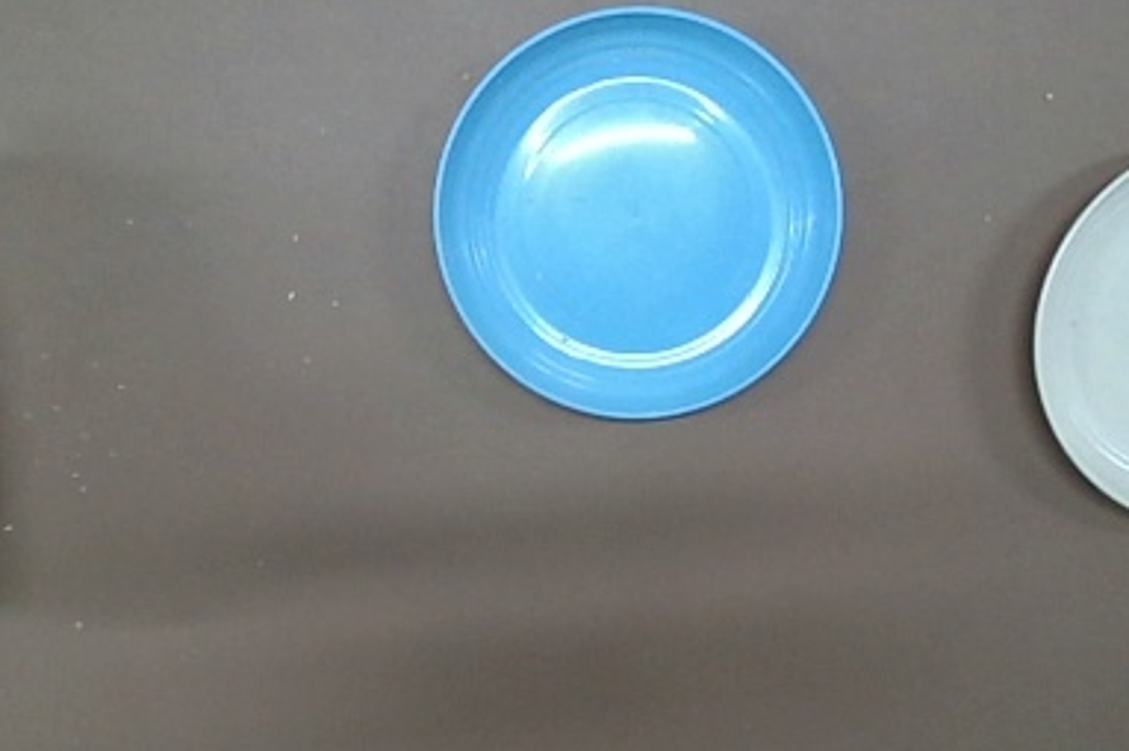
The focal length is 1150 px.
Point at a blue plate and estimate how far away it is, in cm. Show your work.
Position in the image: (641, 178)
Opposite edges: (493, 357), (783, 68)
Span in the image = √((783 - 493)² + (357 - 68)²) = 409 px
Physical span ≈ 19.7 cm
Distance = focal length · physical span / span in the image = 1150 · 19.7 / 409 = 55.4 cm
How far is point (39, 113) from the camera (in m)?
0.58
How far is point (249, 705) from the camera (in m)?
0.62
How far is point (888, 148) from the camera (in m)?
0.57
